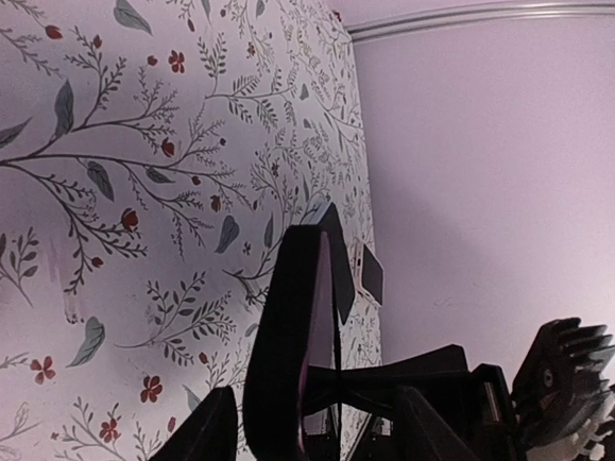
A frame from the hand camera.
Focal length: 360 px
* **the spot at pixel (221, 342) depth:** 23.9 cm
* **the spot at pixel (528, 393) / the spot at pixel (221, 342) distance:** 19.2 cm
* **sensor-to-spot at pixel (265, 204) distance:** 30.8 cm
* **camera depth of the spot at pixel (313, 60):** 44.1 cm
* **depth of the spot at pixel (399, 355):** 72.9 cm
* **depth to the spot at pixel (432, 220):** 67.2 cm
